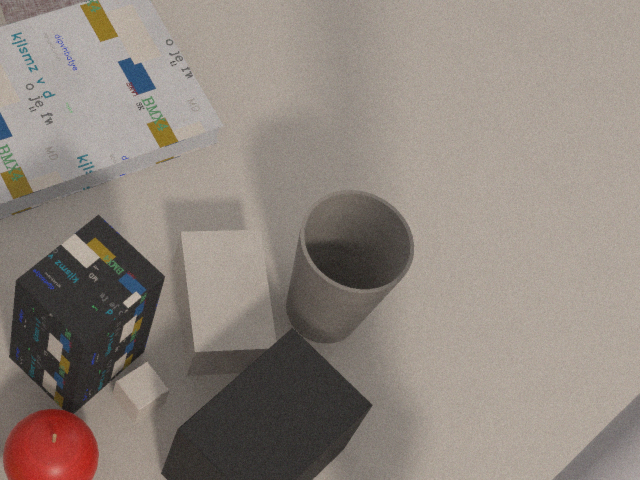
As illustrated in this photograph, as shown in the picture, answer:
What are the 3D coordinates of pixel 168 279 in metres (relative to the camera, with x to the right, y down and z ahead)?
(-0.118, 0.031, 1.127)

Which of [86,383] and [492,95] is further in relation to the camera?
[492,95]

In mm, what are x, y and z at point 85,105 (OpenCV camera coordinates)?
(-187, -107, 1156)

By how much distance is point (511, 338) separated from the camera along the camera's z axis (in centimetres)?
116.9

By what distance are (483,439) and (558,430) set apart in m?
0.064

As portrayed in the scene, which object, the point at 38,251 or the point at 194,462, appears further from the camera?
the point at 38,251

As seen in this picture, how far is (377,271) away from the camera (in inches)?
43.67

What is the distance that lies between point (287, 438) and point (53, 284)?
0.189 m

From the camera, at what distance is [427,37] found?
1.300 meters

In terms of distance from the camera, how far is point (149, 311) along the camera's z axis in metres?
1.018

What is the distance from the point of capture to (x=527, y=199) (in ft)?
4.065

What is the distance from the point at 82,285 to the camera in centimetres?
96.7

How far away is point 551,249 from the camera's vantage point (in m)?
1.219

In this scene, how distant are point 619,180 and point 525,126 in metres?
0.095

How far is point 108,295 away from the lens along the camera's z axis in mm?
968

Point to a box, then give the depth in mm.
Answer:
(83,314), 958 mm

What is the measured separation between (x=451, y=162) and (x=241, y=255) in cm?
23.5

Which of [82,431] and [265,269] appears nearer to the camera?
[82,431]
